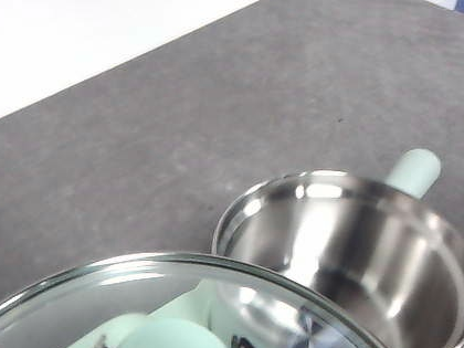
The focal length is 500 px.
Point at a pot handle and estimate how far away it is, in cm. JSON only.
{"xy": [414, 172], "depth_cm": 38.6}
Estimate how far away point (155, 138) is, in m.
0.601
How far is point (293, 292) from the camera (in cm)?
17.6
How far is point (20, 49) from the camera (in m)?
0.599
